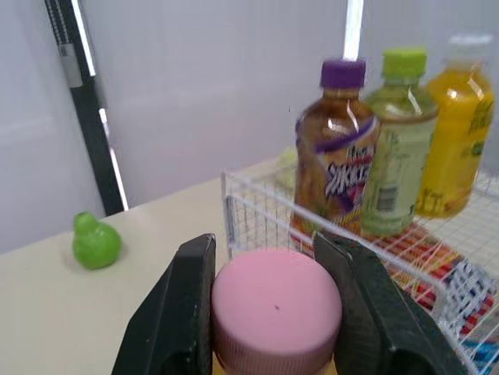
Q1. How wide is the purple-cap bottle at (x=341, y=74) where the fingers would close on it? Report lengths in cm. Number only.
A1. 1.9

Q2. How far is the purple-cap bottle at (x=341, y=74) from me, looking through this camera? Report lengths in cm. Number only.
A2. 23.0

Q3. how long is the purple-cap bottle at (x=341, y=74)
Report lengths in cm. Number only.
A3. 2.8

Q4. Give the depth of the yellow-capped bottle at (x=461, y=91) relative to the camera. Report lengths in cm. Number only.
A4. 27.6

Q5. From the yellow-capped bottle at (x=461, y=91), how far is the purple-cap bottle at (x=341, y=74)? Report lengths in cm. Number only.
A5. 12.2

